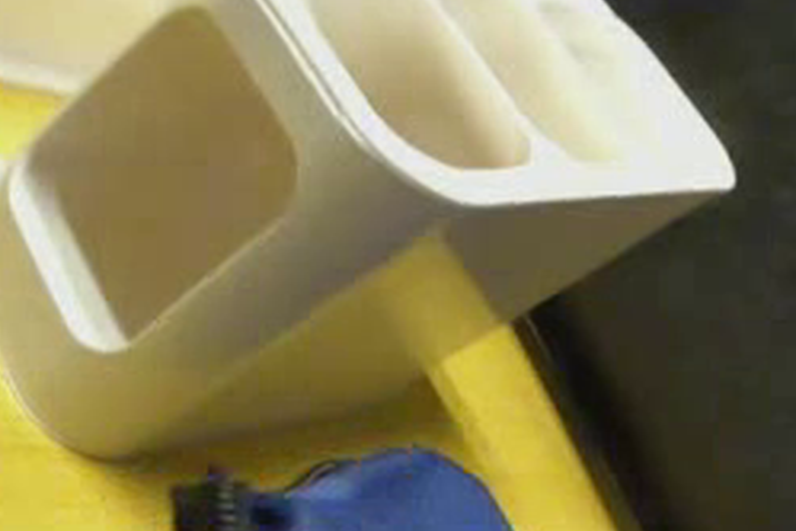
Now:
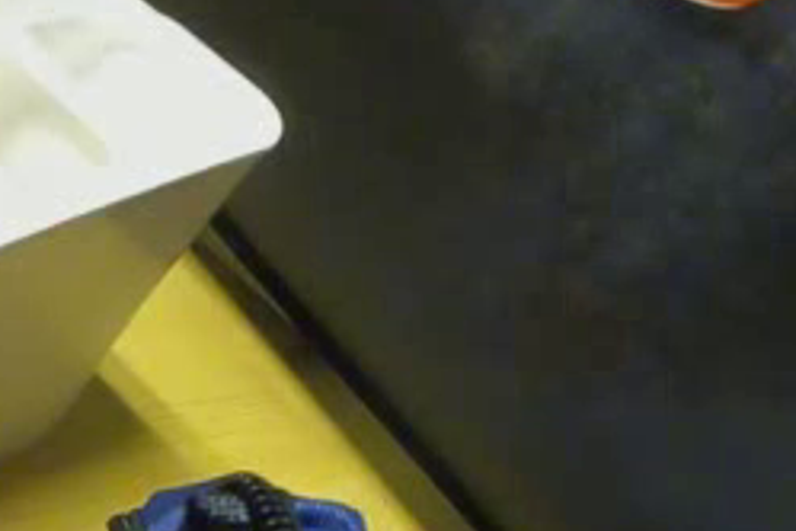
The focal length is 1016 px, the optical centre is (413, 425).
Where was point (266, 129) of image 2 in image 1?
[722, 174]
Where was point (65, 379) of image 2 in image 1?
[436, 352]
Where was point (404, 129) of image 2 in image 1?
[761, 211]
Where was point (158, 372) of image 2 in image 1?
[469, 378]
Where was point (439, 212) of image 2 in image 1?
[780, 294]
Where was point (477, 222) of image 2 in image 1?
out of view
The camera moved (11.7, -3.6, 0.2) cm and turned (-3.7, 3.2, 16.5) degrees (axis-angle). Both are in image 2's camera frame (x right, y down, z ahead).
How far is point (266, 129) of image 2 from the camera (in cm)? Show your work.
In image 1: (722, 174)
Lens distortion: too large to triangulate
Depth by eye ≈ 37.1 cm
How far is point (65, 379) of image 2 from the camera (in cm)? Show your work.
In image 1: (436, 352)
Lens distortion: too large to triangulate
Depth by eye ≈ 40.2 cm
